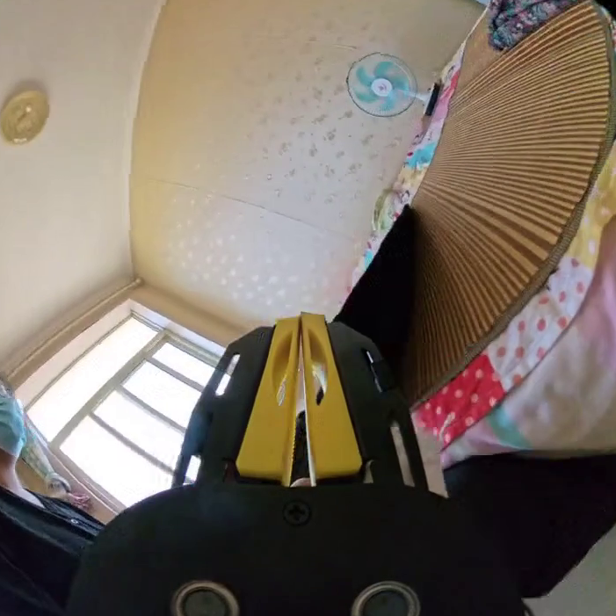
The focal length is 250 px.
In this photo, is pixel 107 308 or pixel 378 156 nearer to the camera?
pixel 378 156

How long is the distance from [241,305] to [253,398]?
2.241 m

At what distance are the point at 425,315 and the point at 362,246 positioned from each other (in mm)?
1363

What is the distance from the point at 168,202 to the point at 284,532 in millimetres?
2374

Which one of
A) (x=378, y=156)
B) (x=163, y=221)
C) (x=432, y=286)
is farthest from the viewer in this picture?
(x=163, y=221)

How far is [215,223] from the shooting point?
6.081 feet

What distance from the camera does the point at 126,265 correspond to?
2.322 metres

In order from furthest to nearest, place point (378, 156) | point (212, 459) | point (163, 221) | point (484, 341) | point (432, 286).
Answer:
point (163, 221)
point (378, 156)
point (432, 286)
point (484, 341)
point (212, 459)

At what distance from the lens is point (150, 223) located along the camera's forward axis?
200.0cm

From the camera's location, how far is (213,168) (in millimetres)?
1597

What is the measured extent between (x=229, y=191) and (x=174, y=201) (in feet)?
1.893

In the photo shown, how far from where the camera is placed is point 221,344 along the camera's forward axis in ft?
7.272

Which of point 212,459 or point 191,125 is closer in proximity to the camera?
point 212,459

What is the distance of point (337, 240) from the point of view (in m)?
1.678

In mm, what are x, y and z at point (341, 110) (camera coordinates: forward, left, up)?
(1222, -213, 1199)

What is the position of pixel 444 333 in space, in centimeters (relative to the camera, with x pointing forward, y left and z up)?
(29.1, -17.7, -3.1)

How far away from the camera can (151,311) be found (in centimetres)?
226.9

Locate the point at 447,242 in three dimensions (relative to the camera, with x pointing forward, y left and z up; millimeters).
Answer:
(392, -248, 119)

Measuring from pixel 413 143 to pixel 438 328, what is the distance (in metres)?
1.422

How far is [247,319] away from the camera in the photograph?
7.554 feet

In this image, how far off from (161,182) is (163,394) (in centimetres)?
184.1

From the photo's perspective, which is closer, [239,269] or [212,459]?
[212,459]

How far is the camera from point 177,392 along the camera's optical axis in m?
1.913
